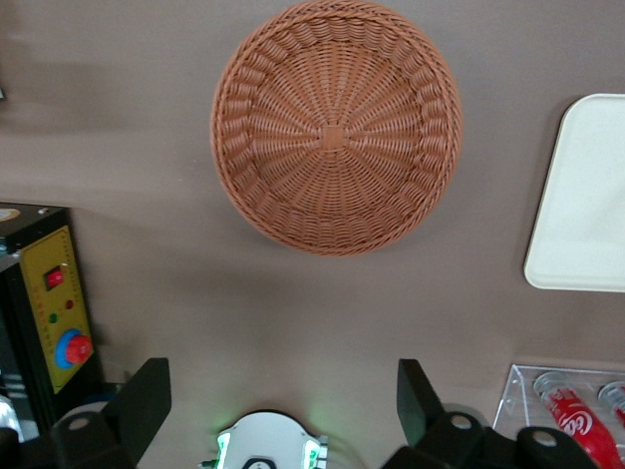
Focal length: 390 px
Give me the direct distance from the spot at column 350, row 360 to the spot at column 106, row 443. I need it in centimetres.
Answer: About 57.7 cm.
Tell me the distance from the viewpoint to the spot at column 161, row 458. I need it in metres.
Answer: About 0.759 m.
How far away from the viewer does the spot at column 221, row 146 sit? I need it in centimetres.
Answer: About 46.7 cm.
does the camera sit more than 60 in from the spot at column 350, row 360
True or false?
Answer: False.
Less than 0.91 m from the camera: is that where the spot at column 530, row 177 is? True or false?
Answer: True.
